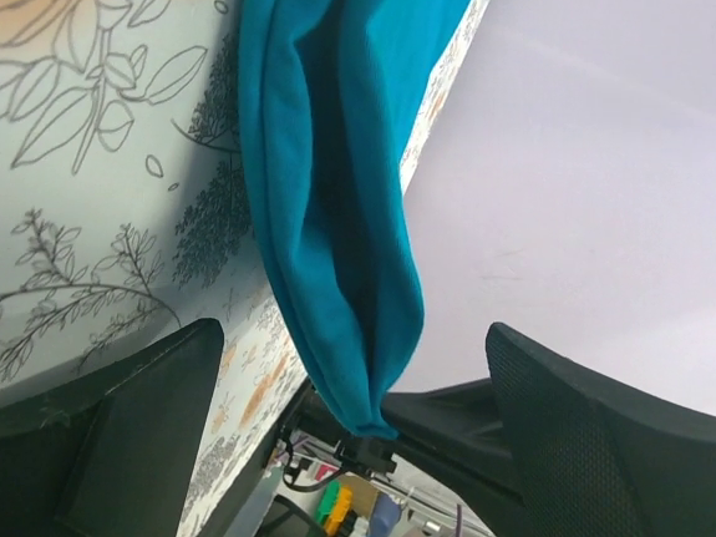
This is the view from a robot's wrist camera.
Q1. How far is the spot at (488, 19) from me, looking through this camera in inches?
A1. About 28.3 inches

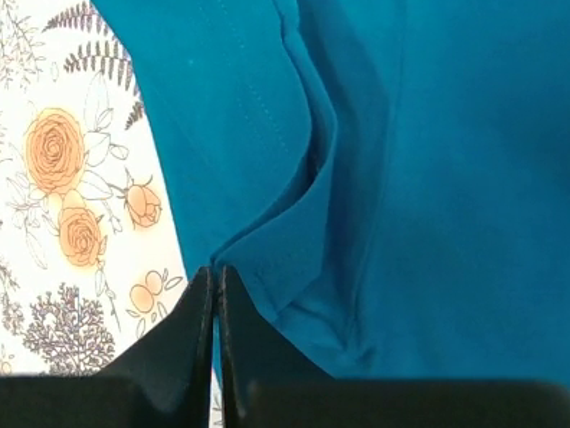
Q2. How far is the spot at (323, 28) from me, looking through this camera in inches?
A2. About 7.0 inches

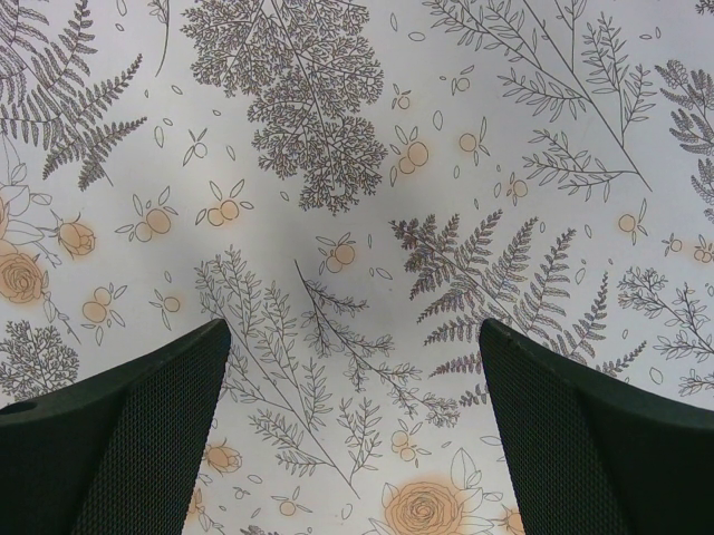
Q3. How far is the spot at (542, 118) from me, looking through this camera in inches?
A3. About 8.1 inches

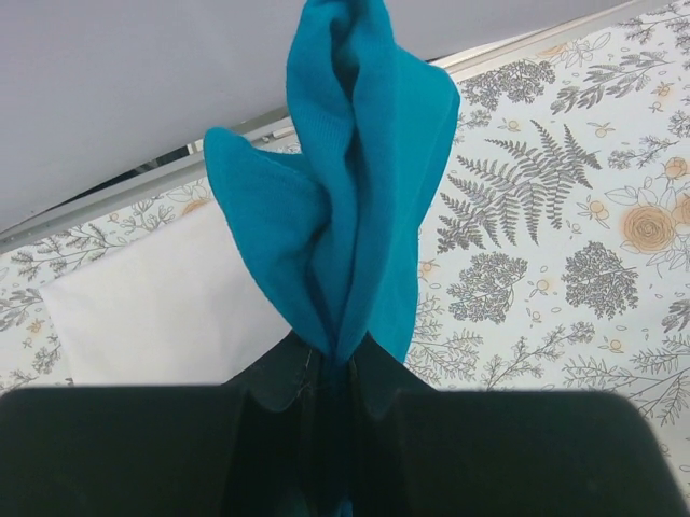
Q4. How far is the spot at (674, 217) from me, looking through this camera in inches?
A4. About 13.5 inches

